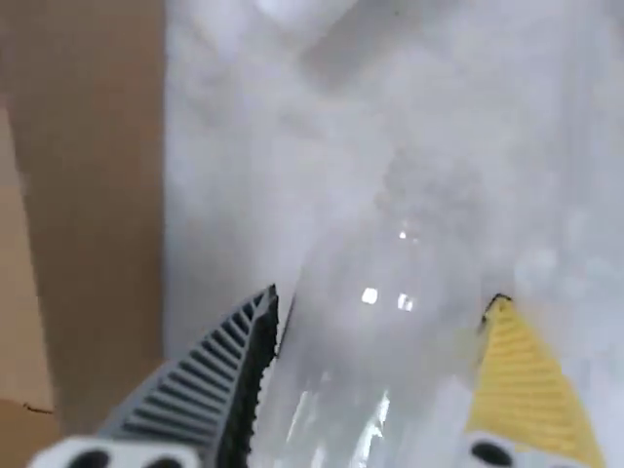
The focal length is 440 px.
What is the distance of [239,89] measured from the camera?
0.394 ft

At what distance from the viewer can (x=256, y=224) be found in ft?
0.438

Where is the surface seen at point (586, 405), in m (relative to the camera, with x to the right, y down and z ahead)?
(0.087, 0.054, 0.139)

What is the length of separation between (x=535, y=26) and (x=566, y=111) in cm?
2.2

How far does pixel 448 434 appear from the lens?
15.1 centimetres

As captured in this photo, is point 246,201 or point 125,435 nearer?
point 125,435

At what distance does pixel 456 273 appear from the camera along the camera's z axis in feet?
0.424

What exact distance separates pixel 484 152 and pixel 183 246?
0.093 metres

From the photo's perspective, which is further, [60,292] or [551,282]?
[551,282]

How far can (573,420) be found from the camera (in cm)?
7.4

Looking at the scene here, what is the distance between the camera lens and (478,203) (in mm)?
122

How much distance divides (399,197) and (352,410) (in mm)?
78

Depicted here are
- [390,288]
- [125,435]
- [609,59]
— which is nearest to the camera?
[125,435]

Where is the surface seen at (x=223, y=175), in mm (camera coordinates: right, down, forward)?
(-26, -18, 129)

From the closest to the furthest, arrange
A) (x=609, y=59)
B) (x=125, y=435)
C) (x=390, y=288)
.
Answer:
1. (x=125, y=435)
2. (x=609, y=59)
3. (x=390, y=288)

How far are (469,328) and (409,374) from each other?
25mm

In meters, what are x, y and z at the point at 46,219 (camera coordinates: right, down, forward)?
(-0.050, -0.003, 0.083)

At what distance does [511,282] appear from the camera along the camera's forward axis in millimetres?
128

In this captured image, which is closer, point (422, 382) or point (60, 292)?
point (60, 292)

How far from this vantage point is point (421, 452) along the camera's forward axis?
155 mm

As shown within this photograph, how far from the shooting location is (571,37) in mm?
105

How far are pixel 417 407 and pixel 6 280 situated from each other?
0.474ft
